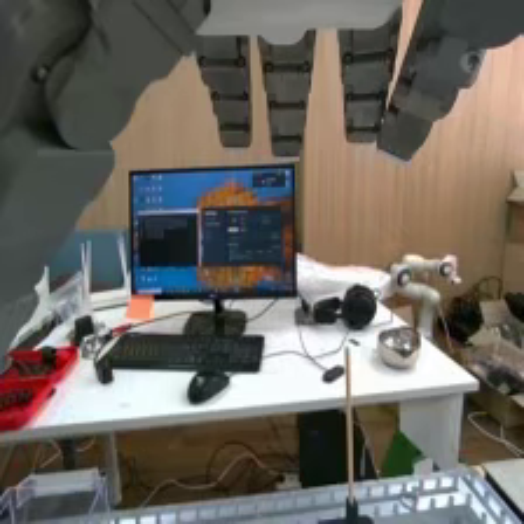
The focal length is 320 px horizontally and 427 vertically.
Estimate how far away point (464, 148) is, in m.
2.772
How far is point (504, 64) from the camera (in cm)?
272.2
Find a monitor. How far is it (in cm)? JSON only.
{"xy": [214, 232], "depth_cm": 104.0}
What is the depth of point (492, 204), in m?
2.871
